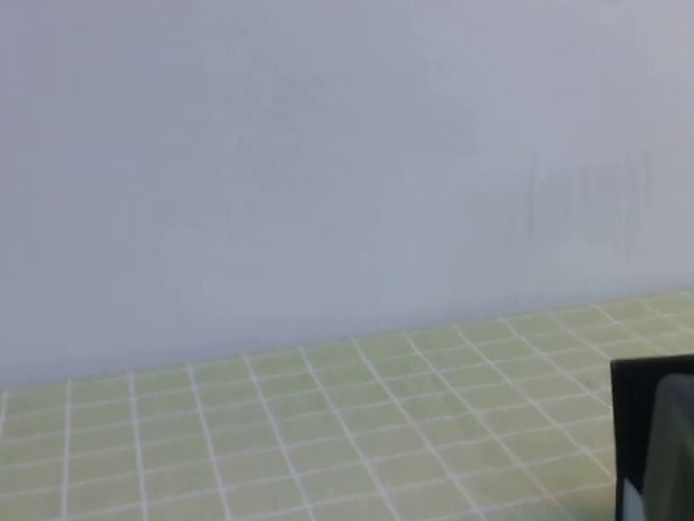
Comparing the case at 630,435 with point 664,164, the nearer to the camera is the case at 630,435.
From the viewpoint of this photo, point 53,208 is 717 mm away.
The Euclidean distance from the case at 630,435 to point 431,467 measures 144 mm.
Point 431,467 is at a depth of 599 mm.
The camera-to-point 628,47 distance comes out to 805 mm.
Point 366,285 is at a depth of 804 mm.
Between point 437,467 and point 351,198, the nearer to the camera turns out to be point 437,467.
